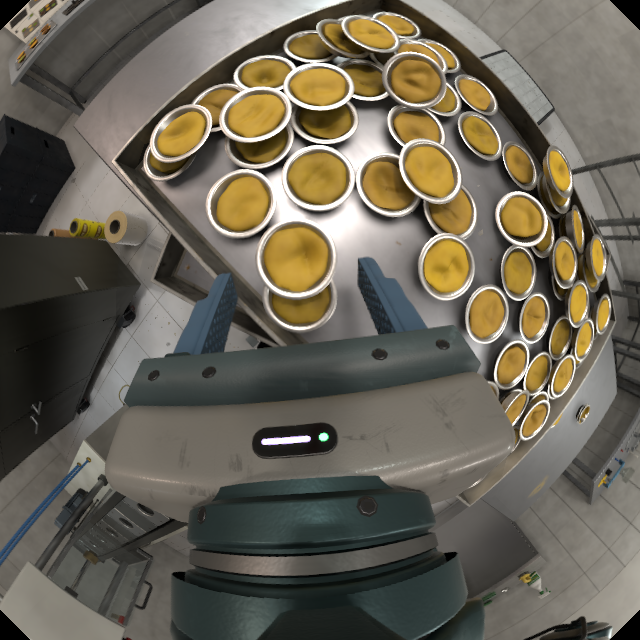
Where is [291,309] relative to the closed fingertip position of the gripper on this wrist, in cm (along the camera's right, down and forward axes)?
(-0.9, 1.7, 6.3)

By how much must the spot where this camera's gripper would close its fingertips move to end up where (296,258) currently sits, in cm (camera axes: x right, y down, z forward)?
(-0.3, -2.2, 4.0)

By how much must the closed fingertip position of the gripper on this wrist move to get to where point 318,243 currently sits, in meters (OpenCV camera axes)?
(0.014, -0.033, 0.036)

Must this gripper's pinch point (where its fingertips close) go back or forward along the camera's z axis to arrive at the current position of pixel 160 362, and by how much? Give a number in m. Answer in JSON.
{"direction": "back", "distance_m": 0.086}

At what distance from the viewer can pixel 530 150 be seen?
0.212m

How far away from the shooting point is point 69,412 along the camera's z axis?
102.8cm

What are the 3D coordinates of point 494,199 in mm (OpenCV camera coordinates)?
(197, -136, 226)

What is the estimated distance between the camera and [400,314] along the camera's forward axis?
0.107m

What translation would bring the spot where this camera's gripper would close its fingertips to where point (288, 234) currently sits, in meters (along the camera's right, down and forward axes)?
(-0.009, -0.040, 0.032)

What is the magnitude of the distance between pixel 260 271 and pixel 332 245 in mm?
59

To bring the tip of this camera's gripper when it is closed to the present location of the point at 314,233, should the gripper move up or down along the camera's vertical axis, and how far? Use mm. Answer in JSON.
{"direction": "up", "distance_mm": 41}

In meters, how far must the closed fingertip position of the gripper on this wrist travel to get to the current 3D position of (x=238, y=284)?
0.083

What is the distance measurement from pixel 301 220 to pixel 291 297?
0.199ft

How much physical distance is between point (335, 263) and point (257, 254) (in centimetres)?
6.1

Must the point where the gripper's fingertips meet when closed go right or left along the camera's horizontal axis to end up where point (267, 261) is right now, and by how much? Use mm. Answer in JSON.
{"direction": "left", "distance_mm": 26}

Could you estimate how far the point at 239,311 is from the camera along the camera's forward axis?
0.894 ft

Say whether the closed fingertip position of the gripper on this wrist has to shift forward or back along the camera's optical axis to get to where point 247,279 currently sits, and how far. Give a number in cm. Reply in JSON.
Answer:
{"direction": "forward", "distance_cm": 6.8}

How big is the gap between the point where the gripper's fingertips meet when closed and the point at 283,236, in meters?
0.052

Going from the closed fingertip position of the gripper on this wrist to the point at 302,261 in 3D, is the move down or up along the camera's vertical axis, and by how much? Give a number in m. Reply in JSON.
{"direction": "up", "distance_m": 0.020}

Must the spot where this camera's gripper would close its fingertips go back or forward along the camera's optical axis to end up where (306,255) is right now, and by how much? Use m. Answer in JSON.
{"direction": "forward", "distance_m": 0.045}
